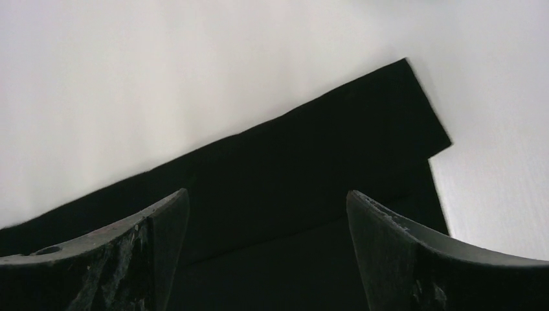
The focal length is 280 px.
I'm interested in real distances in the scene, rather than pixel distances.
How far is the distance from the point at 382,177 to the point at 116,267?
0.218 metres

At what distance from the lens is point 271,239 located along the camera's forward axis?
27.0cm

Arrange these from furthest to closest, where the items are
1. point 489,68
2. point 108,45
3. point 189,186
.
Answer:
point 108,45 > point 189,186 > point 489,68

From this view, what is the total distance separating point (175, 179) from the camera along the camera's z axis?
0.298 meters

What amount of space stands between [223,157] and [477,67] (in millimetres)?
240

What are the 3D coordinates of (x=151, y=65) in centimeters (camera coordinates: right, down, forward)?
(-13.8, -10.2, 31.0)

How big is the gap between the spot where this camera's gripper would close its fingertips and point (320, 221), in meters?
0.125

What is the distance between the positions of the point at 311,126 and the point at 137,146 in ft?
0.638

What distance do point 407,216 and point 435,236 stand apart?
0.552 ft

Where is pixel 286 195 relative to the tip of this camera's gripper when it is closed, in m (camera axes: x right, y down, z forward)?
(0.015, 0.016, 0.118)

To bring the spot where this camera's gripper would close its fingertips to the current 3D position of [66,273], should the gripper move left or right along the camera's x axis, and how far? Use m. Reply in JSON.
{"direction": "left", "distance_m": 0.041}

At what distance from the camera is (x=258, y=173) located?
27.5cm

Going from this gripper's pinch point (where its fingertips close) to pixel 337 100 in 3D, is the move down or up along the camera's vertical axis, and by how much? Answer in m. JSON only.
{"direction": "up", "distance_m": 0.073}

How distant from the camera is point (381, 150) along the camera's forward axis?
24.7 cm

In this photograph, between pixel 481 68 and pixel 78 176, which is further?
pixel 78 176

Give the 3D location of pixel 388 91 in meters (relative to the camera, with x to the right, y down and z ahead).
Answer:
(0.101, -0.058, 0.246)

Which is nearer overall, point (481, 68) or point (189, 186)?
point (481, 68)

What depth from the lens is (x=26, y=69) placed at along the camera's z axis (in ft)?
1.174

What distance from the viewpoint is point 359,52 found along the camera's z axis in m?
0.255

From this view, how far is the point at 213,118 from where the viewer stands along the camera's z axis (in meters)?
0.288

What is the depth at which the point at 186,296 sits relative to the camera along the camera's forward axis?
291mm

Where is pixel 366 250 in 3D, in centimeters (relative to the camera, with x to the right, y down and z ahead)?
(3.8, 3.9, 11.6)

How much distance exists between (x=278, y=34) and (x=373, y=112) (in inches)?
4.73

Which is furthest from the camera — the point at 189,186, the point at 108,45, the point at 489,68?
the point at 108,45

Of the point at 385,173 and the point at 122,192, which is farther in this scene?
the point at 122,192

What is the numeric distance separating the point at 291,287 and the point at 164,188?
0.546 feet

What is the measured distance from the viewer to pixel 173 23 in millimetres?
305
